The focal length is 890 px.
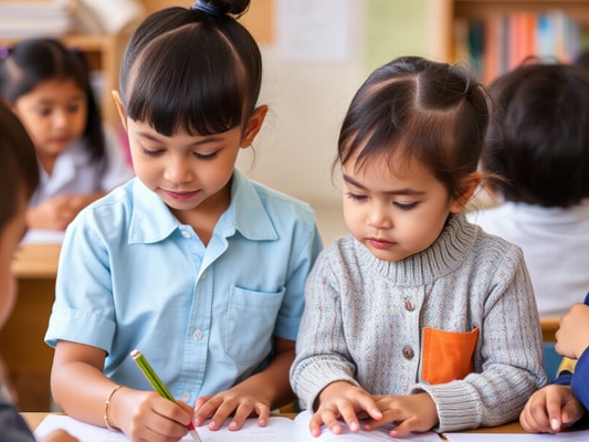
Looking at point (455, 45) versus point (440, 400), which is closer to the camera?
point (440, 400)

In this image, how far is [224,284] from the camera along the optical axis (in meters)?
1.38

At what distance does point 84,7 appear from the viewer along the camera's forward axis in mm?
3686

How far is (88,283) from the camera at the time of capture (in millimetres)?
1325

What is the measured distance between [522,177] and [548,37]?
2536 millimetres

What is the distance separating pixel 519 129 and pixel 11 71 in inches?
68.2

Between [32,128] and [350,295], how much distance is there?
1.85m

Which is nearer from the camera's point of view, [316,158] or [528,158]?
[528,158]

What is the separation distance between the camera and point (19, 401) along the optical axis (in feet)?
9.60

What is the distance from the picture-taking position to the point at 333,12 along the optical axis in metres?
4.47

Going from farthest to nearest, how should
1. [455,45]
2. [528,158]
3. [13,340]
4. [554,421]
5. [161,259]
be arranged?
1. [455,45]
2. [13,340]
3. [528,158]
4. [161,259]
5. [554,421]

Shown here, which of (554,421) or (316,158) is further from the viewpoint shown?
(316,158)

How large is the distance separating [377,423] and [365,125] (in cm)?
41

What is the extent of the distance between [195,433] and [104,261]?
344 millimetres

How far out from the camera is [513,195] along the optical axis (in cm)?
191

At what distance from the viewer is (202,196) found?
1.33 meters

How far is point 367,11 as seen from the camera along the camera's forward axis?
4452mm

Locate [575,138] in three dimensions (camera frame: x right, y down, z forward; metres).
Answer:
(0.58, -0.17, 1.84)

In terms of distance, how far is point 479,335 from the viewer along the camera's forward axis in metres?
1.29

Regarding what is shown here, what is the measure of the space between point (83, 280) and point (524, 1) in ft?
11.2

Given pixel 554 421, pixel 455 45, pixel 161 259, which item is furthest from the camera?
pixel 455 45

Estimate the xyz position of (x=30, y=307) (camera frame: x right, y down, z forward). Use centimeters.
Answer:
(-82, 27, 279)

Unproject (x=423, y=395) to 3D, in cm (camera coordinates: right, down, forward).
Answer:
(17, 23, 119)
